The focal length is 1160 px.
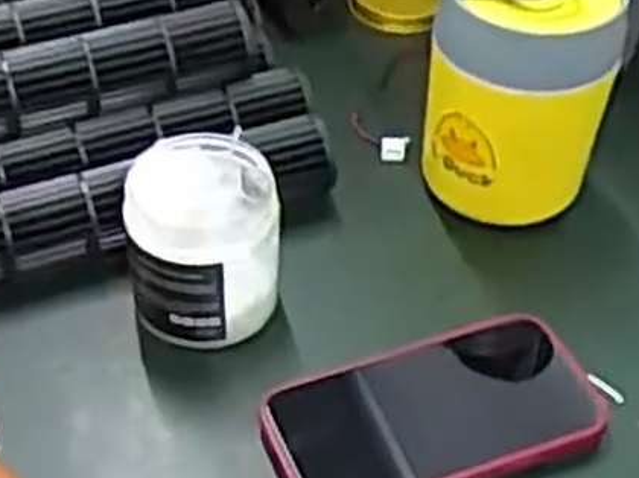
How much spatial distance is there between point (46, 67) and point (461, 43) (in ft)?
0.751

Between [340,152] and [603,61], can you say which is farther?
[340,152]

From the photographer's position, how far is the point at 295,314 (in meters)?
0.618

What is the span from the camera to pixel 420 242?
65.7 centimetres

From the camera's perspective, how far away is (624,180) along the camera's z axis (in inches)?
27.60

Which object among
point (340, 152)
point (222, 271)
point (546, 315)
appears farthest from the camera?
point (340, 152)

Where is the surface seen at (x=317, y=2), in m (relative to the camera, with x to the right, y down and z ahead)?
(-0.002, -0.161, 0.796)

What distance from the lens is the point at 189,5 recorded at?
69.0cm

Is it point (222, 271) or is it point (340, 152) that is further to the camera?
point (340, 152)

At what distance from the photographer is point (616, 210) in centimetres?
68.0

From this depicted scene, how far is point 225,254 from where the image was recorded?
21.62 inches

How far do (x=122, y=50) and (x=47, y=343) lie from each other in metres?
0.174

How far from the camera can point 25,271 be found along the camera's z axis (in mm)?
613

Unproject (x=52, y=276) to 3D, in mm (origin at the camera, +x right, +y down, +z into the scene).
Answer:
(-145, 20, 620)

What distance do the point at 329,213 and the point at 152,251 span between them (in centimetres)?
16.2

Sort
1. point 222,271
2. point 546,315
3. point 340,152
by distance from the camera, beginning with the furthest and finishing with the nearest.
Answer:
point 340,152
point 546,315
point 222,271

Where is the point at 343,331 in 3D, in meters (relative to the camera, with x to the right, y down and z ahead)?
(0.012, 0.047, 0.597)

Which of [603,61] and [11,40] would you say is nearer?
[603,61]

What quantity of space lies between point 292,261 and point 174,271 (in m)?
0.114

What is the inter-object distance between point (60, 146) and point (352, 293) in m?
0.185

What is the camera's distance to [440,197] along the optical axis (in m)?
0.670

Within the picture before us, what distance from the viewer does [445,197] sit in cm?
66.6

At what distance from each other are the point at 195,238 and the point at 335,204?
0.506 ft
